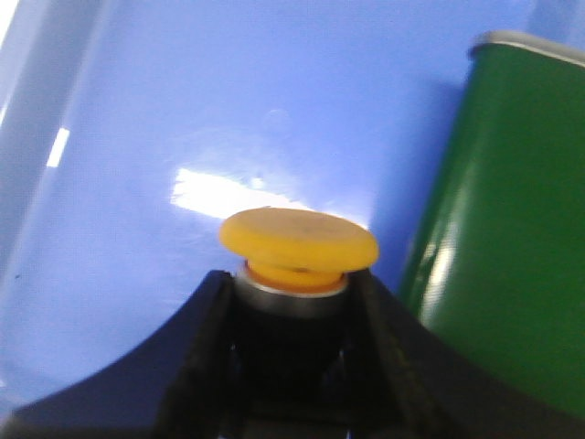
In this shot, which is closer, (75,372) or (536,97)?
(536,97)

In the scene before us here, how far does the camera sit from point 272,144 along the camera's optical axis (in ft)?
0.773

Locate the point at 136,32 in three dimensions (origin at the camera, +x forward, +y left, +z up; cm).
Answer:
(24.0, 8.3, 8.9)

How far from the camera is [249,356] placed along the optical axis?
0.363 feet

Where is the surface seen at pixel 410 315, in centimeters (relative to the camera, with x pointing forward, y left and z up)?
(9.8, -2.6, -2.6)

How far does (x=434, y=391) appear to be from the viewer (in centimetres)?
6.6

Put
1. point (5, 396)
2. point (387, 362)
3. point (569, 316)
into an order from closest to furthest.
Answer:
point (387, 362), point (569, 316), point (5, 396)

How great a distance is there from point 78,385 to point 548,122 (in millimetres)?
169

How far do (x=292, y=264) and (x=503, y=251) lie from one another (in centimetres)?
9.8

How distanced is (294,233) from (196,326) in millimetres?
35

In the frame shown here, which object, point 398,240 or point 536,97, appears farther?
point 398,240

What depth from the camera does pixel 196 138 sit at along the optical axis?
0.236 m

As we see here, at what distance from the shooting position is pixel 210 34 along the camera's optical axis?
23.9 cm

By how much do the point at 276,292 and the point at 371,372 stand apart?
0.027m

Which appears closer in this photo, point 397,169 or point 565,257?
point 565,257

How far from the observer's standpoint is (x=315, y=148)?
0.235m

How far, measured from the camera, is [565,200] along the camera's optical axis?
165 mm

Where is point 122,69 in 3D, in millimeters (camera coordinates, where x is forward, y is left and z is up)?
(239, 90, 69)

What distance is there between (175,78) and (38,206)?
97mm

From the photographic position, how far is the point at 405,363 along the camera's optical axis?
2.97 inches

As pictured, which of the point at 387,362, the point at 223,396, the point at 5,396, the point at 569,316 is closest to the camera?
the point at 387,362

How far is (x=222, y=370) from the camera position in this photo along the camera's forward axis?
0.104 meters

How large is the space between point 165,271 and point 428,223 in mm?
135
